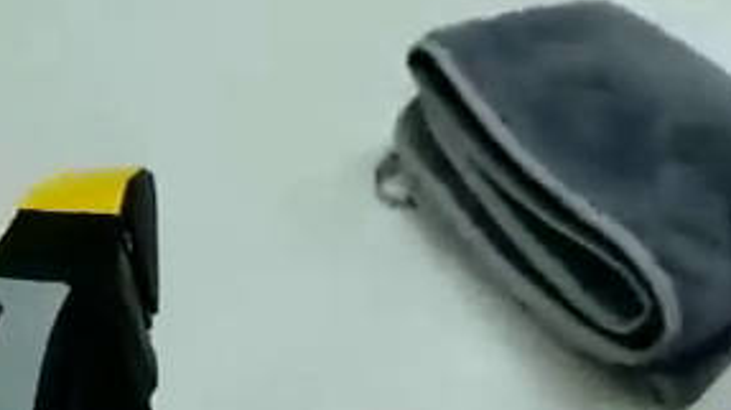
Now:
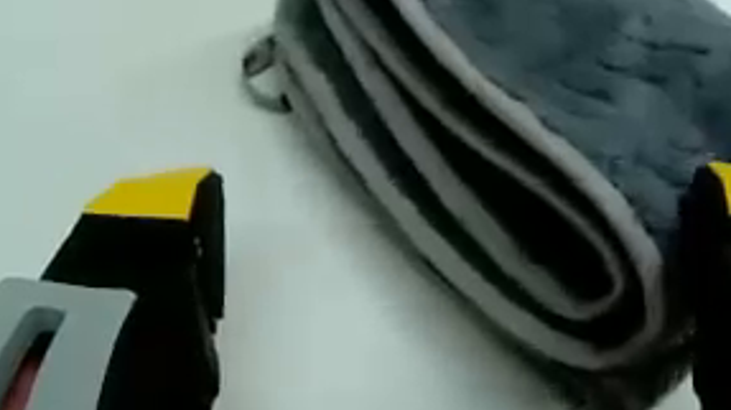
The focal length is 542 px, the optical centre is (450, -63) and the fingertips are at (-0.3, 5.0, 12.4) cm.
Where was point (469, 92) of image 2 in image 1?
[541, 187]
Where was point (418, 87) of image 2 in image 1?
[507, 184]
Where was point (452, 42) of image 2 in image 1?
[526, 150]
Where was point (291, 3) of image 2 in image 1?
[407, 128]
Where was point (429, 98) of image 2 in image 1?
[516, 191]
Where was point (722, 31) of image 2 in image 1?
out of view
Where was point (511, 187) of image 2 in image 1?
[578, 250]
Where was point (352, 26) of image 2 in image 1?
[456, 143]
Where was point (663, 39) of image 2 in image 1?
[692, 124]
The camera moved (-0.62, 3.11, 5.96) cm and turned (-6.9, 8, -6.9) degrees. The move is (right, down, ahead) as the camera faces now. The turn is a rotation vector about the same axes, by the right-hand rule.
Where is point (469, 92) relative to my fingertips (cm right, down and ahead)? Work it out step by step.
Match in image 1: (541, 187)
Lens distortion: too large to triangulate
Depth ≈ 13.1 cm
Right of the camera ≈ 0.5 cm
Down from the camera ≈ 3.9 cm
Offset = (right, down, depth) - fingertips = (0.5, 3.9, 13.1) - (-0.3, 5.0, 12.4) = (0.8, -1.1, 0.7) cm
Would the fingertips close on that exact spot? maybe
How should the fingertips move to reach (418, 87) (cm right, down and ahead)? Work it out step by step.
Match in image 1: (507, 184)
Lens distortion: too large to triangulate
Depth ≈ 13.7 cm
Right of the camera = (x - centre x) · depth / focal length = (418 - 450) · 13.7 / 542 = -0.8 cm
Down from the camera = (y - centre y) · depth / focal length = (87 - (-63)) · 13.7 / 542 = 3.8 cm
Offset = (right, down, depth) - fingertips = (-0.8, 3.8, 13.7) - (-0.3, 5.0, 12.4) = (-0.5, -1.2, 1.3) cm
Would the fingertips close on that exact spot? maybe
